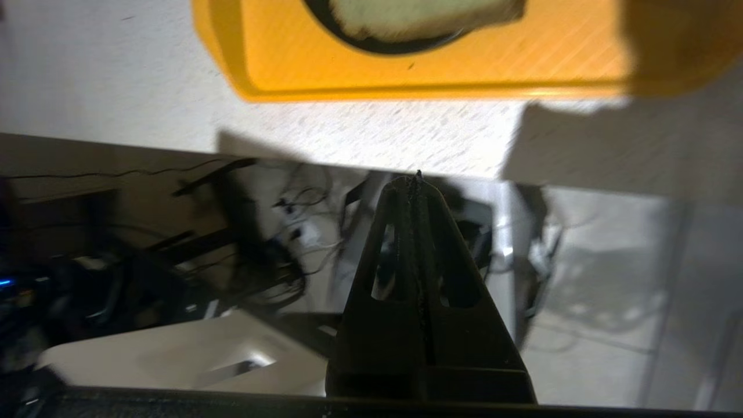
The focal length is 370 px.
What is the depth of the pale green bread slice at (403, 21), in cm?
27.2
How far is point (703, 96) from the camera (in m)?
0.218
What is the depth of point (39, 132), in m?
0.633
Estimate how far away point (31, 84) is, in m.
0.606
